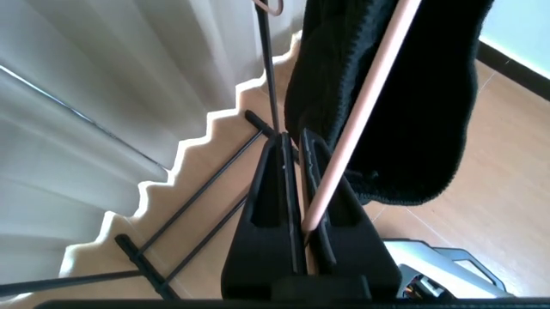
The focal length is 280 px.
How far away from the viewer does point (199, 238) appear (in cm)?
116.0

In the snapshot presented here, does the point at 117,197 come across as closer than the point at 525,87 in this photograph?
Yes

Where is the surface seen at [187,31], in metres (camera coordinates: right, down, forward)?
(-0.250, -0.371, 0.838)

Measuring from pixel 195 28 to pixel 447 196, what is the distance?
3.773 feet

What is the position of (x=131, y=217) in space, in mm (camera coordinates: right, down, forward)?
(-606, 274, 1206)

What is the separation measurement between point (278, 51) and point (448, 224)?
1.07 m

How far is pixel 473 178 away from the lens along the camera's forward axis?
1.17m

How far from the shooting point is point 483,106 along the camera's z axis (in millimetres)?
1273

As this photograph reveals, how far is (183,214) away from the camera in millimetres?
1199

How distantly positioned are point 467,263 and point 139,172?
1.17 m

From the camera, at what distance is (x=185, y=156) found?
129.0 cm

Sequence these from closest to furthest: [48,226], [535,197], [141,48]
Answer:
[141,48], [48,226], [535,197]

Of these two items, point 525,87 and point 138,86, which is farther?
point 525,87

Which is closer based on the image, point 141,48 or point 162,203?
point 141,48

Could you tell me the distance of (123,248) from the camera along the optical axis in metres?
1.14

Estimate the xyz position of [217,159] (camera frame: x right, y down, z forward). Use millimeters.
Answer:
(-242, 22, 1275)

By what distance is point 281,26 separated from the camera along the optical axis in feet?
4.05

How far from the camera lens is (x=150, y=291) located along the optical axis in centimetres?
110.0

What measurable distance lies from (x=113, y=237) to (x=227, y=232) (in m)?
0.49

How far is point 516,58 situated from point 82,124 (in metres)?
1.71

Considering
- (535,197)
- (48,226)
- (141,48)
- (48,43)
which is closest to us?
(48,43)

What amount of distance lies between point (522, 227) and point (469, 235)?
0.21 meters

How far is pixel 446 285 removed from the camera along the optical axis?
816 millimetres
